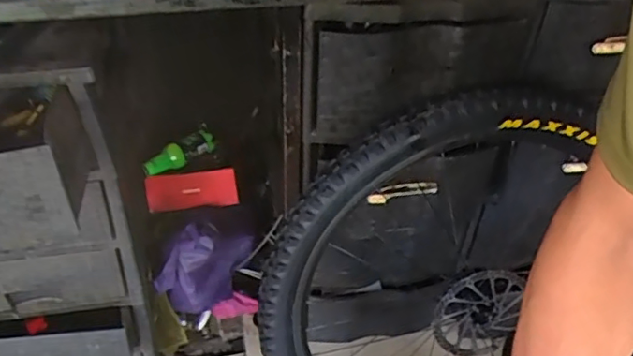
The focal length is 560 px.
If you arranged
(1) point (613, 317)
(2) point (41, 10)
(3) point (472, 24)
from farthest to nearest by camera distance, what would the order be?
(3) point (472, 24) → (2) point (41, 10) → (1) point (613, 317)

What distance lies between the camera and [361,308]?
1181 mm

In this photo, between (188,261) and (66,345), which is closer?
(66,345)

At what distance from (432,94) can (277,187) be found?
1.951 feet

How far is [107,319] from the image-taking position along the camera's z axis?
1.05 meters

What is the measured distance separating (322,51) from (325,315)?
602 mm

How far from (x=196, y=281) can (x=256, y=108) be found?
17.84 inches

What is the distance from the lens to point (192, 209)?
1.24 metres

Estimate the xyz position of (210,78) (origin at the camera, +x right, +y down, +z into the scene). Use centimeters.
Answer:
(-22.6, -21.2, 119.7)

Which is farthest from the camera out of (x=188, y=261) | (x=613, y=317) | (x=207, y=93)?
(x=207, y=93)

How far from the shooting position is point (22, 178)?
25.50 inches

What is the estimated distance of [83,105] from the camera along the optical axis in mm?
792

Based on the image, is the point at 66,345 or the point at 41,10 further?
the point at 66,345

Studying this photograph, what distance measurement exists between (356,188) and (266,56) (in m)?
0.46

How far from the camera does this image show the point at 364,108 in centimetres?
84.9

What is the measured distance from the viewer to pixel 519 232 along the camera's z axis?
1.10m

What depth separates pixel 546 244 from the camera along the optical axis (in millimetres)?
413

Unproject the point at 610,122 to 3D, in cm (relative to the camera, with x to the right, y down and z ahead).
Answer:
(17.7, -3.4, 33.9)

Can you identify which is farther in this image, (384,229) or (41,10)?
(384,229)

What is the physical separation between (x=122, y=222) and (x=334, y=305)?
0.47 metres

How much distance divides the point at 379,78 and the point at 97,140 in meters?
0.42

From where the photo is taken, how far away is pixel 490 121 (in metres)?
0.81

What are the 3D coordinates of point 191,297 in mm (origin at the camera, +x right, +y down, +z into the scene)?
(-257, 245, 1159)
